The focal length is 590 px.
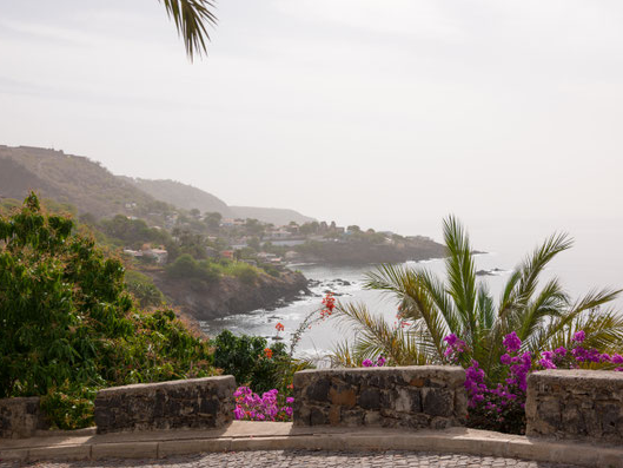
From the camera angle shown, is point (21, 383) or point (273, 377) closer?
point (21, 383)

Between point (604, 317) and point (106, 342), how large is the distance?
16.4ft

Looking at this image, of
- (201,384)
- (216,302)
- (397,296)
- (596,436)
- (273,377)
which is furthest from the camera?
(216,302)

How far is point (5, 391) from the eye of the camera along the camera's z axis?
5287 millimetres

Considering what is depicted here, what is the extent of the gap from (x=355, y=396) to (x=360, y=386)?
3.7 inches

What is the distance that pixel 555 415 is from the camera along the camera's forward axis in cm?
393

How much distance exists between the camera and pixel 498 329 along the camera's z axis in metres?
5.96

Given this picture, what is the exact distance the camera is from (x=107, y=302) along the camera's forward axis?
6117 millimetres

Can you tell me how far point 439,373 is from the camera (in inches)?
171

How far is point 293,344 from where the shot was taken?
32.8 ft

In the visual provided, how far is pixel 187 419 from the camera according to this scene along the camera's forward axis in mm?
4760

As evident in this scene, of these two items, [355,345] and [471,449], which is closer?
[471,449]

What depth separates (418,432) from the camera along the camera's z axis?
4267 mm

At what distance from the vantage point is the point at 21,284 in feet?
16.6

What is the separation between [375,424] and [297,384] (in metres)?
0.69

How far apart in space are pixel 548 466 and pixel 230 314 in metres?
64.6

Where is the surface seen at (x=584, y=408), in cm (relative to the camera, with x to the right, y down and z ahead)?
(179, 114, 383)

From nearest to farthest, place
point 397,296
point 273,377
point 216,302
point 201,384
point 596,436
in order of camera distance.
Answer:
1. point 596,436
2. point 201,384
3. point 397,296
4. point 273,377
5. point 216,302

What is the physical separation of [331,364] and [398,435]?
2679mm

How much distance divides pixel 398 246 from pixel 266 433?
6889 cm

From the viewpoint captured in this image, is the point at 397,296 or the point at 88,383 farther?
the point at 397,296

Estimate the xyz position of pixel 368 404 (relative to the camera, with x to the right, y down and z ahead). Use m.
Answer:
(0.44, 1.31, 4.51)

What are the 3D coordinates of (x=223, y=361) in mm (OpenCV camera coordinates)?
(-1432, 2065, 9538)
